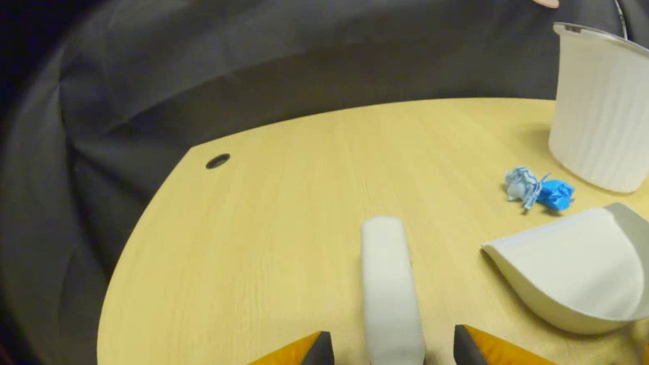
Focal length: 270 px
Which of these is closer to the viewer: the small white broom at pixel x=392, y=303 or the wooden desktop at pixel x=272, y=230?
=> the small white broom
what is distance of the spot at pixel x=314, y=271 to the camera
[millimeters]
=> ~241 millimeters
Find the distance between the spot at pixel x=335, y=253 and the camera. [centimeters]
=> ~25.5 centimeters
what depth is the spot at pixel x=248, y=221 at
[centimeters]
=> ~32.7 centimeters
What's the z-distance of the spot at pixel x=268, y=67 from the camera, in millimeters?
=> ~530 millimeters
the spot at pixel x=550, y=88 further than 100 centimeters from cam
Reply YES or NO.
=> NO
